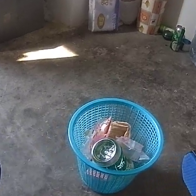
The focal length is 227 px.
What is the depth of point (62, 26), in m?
1.463
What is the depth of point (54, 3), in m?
1.431
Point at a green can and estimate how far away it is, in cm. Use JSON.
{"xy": [106, 152], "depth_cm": 49.2}
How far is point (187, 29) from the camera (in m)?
1.433
